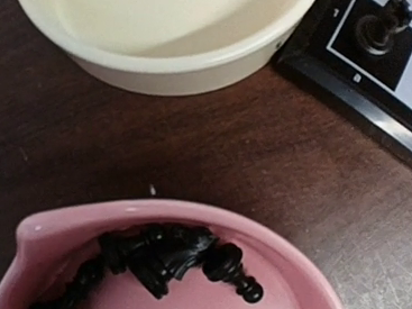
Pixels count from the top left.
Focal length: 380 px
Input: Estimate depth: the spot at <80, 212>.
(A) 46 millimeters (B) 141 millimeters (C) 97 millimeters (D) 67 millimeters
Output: (C)
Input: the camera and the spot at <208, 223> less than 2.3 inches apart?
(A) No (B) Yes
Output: (A)
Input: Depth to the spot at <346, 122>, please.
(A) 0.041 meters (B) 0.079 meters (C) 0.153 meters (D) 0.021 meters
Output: (C)
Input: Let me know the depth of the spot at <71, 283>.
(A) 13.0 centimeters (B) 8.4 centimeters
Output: (A)
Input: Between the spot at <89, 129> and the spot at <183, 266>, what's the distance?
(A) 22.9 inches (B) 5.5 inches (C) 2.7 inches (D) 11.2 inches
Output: (C)
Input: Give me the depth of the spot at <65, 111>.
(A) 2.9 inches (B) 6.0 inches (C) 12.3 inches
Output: (B)
